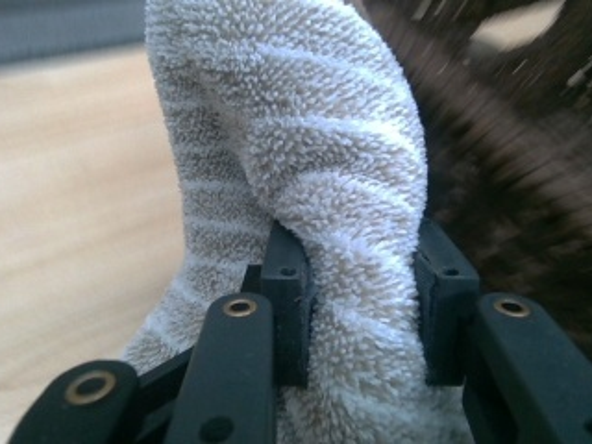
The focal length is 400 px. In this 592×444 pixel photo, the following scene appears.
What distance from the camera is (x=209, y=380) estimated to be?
0.057 m

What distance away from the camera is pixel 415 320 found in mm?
82

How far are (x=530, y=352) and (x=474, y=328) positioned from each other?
1.3 centimetres

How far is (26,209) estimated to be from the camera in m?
0.191

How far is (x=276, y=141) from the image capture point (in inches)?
3.54

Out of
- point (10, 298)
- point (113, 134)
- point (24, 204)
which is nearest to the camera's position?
point (10, 298)

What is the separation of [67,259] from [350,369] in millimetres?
151

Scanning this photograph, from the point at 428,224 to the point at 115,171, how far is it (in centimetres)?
17.2

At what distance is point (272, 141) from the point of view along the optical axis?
0.090 meters

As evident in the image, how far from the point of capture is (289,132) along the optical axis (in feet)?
0.291

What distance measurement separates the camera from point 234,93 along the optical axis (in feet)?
0.302

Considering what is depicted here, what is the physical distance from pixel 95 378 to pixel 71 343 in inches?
4.59

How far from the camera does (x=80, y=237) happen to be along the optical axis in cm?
18.7

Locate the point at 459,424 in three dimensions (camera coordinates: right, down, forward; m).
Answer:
(0.034, 0.041, 0.080)

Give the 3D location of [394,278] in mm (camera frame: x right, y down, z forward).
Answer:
(21, 12, 83)

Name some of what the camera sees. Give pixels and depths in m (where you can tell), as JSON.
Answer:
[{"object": "blurred basket", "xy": [565, 185]}, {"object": "towel", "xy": [324, 139], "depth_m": 0.087}]

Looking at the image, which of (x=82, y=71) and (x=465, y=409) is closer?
(x=465, y=409)

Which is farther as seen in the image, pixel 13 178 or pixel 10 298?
pixel 13 178
